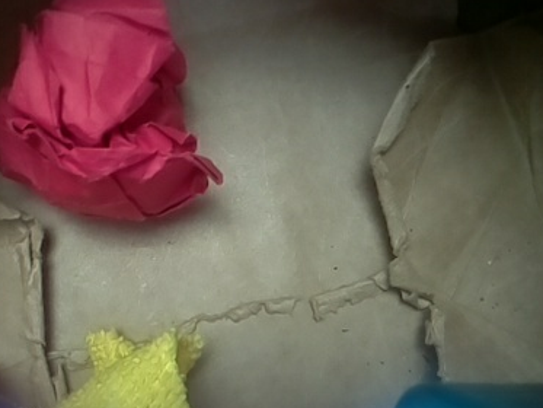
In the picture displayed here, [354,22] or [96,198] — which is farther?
[354,22]

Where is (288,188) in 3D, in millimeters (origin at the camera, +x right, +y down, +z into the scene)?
(5, -5, 148)

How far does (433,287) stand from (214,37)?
9.8 centimetres

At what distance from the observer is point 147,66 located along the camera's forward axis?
0.106 meters

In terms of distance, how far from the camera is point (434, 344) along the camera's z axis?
0.143m

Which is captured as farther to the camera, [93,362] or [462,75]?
[462,75]

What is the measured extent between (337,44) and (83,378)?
0.125 metres

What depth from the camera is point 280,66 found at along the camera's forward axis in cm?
15.2

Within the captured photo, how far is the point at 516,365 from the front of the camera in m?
0.148

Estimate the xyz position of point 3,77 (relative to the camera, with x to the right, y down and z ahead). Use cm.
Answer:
(-7.3, -3.6, 12.6)

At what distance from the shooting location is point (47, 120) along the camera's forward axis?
99 millimetres

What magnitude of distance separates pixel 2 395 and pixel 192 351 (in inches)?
2.22

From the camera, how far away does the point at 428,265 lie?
5.82 inches

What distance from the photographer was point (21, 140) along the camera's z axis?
103mm

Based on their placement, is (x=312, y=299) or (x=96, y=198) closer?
(x=96, y=198)

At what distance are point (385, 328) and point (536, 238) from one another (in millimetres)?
55

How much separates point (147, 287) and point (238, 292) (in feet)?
0.087

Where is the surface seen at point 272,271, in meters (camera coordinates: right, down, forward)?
(0.001, 0.020, 0.143)

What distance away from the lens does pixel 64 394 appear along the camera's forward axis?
12.3 centimetres

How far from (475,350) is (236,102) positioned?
0.102m

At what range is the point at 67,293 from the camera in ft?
0.424
